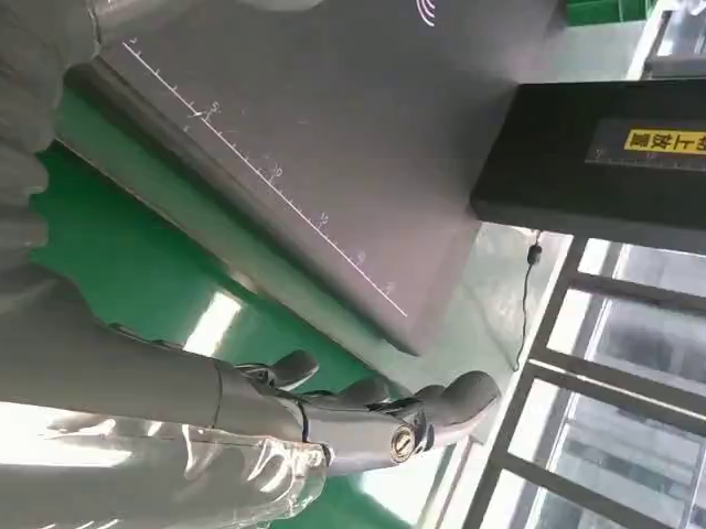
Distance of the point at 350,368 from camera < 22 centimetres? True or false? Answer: False
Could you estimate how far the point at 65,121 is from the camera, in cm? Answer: Close to 20.8 centimetres.
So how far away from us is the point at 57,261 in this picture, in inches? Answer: Close to 8.9 inches.
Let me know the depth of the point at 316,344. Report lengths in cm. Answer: Its depth is about 37.3 centimetres.
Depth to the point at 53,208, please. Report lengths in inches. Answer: I'd estimate 8.7 inches.
